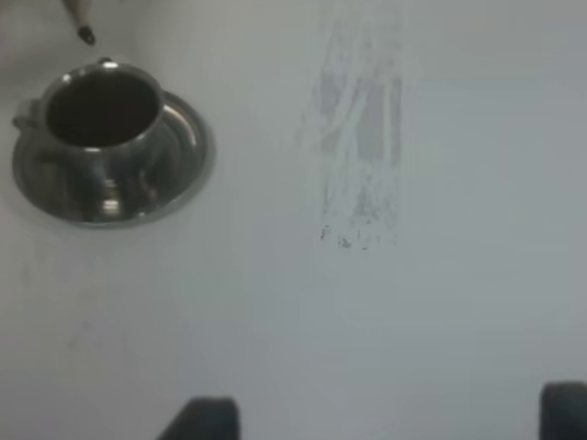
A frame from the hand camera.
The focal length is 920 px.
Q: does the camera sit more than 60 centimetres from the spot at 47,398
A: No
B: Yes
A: A
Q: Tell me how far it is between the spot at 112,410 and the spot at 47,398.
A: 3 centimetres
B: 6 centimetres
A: A
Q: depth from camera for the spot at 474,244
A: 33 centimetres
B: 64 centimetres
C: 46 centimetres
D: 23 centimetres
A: C
